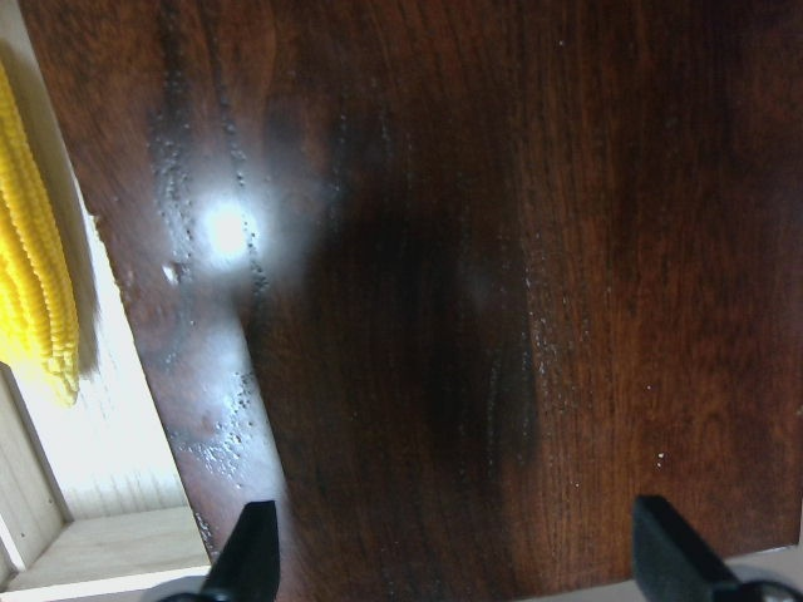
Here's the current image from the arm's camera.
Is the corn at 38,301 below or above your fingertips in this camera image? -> The corn at 38,301 appears above the fingertips in the camera image.
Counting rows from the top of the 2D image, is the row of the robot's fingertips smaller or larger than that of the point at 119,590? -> The row number is smaller for the robot's fingertips.
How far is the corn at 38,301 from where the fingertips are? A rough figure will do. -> 0.21 m from the fingertips.
